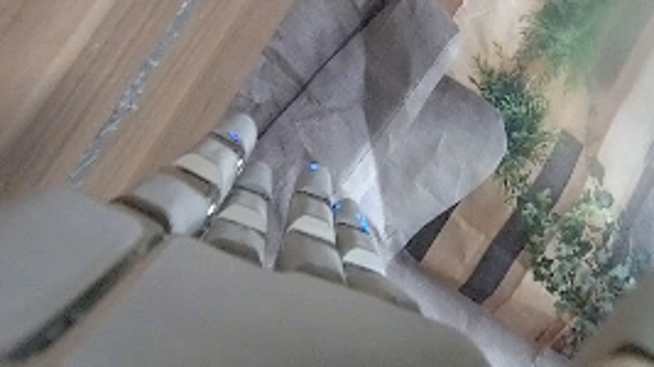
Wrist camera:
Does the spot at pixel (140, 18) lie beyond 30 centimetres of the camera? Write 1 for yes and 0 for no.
0
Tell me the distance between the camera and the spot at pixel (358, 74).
56.9 centimetres
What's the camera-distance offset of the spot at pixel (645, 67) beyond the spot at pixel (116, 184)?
24.1 centimetres
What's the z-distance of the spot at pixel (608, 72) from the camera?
57.4 centimetres
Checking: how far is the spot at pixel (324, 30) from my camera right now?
55.9 centimetres
